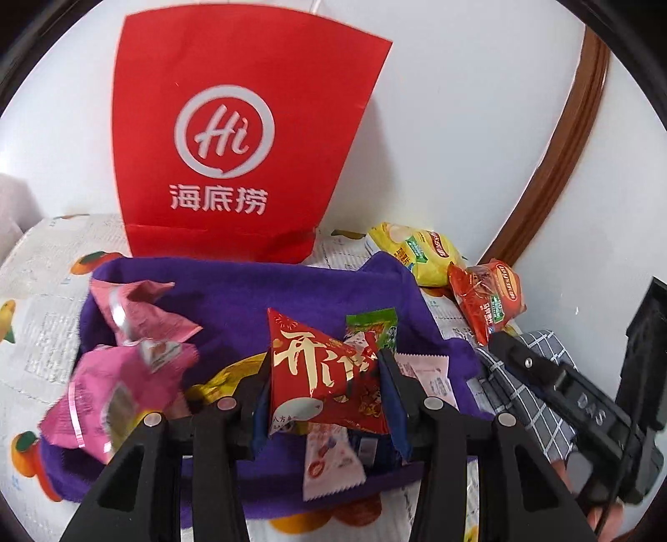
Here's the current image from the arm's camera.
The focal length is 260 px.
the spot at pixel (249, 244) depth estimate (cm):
26.0
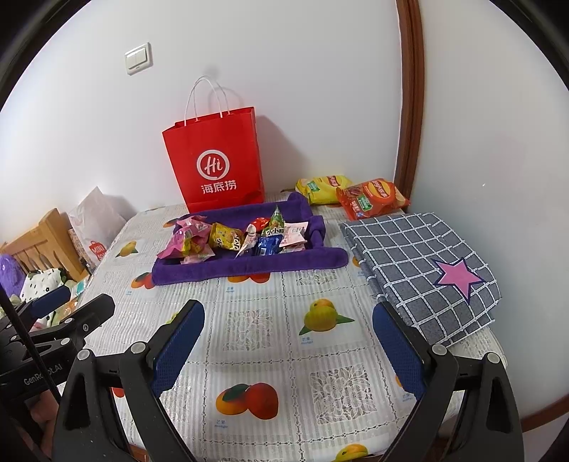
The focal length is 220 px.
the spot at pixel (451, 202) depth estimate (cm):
49.1
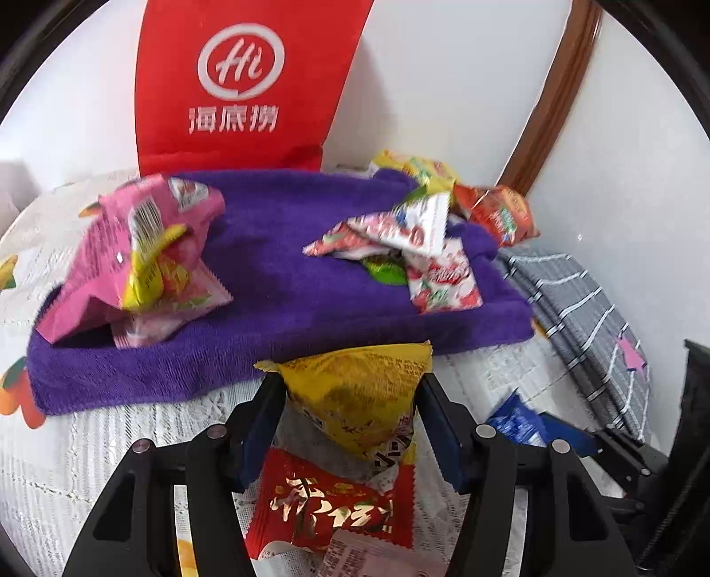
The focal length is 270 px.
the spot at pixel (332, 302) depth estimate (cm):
18.7
